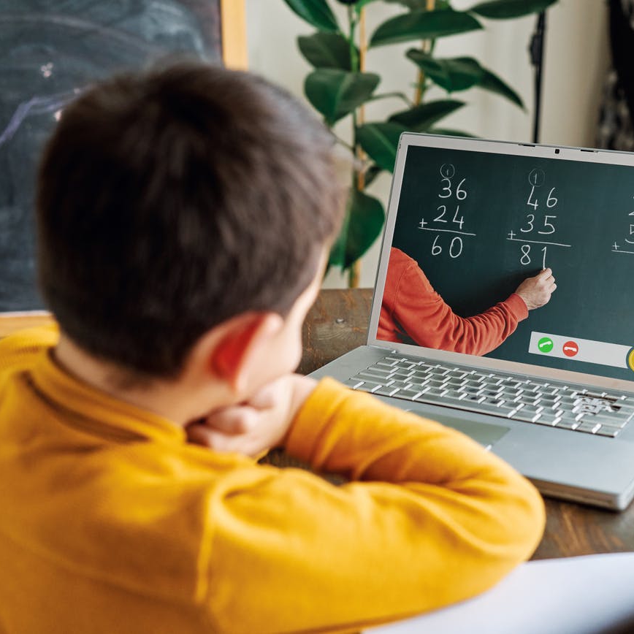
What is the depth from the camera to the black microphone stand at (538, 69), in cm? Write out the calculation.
Edge pixels: (539, 12), (532, 142)
Actual size parallel to the image plane ≈ 37.5 cm
Apparent size = √((539 − 532)² + (142 − 12)²) = 130 px
Focal length ≈ 820 px
Depth = focal length × actual size / apparent size = 820 × 37.5 / 130 = 236.5 cm
